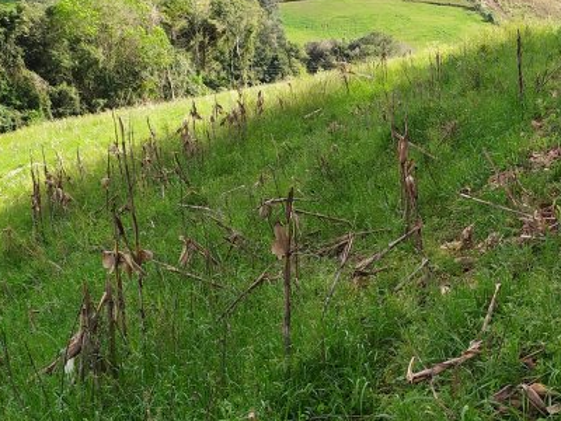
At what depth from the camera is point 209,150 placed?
9580 mm

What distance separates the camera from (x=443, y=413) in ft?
9.39

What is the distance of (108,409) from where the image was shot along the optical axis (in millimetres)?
3704

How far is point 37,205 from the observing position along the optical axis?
28.3 feet

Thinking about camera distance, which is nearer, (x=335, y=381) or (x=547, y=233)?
(x=335, y=381)

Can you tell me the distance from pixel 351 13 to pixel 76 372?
67147 mm

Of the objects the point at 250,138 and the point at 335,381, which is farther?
the point at 250,138

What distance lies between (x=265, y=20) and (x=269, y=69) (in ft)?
16.4

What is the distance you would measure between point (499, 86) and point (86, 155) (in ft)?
24.1

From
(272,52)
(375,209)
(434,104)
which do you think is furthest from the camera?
(272,52)

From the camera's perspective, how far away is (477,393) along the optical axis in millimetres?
2971

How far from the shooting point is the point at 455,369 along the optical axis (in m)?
3.19

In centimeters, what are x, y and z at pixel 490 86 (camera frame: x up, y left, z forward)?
(154, -257, 811)

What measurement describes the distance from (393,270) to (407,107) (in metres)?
3.93

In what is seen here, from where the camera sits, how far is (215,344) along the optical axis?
4054 mm

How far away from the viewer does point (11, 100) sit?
3941cm

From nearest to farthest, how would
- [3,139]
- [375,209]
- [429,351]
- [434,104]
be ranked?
1. [429,351]
2. [375,209]
3. [434,104]
4. [3,139]

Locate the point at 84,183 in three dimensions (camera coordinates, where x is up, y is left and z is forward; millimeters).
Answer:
(335, 2516, 10045)

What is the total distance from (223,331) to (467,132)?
384 centimetres

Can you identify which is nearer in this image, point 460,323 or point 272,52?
point 460,323

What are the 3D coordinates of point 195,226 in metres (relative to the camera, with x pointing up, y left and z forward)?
(-0.16, 0.74, 6.69)

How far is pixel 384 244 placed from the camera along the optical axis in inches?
198

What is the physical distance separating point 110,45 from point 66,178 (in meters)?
34.0
